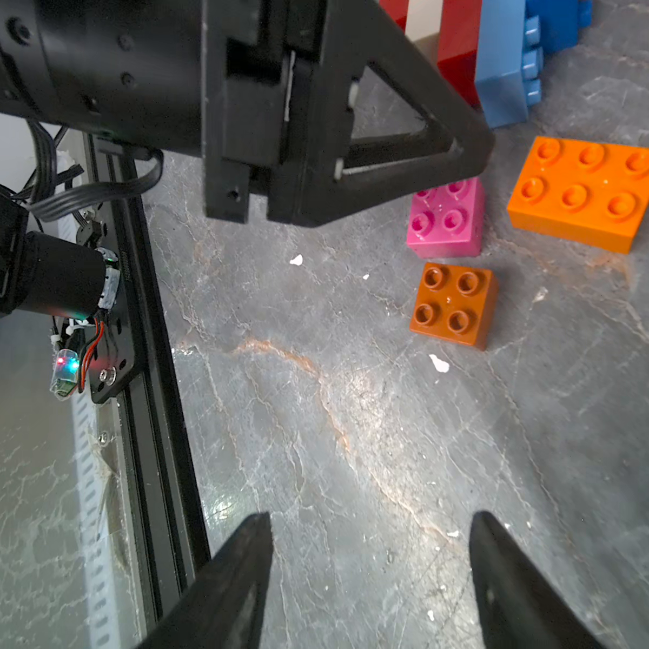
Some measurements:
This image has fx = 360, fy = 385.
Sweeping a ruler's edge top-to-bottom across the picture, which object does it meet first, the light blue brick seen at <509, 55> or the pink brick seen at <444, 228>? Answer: the light blue brick
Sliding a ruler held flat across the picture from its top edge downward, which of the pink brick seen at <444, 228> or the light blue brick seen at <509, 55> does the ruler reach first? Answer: the light blue brick
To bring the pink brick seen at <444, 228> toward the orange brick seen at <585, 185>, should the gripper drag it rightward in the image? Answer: yes
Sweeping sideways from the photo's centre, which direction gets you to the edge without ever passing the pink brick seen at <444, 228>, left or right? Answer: left
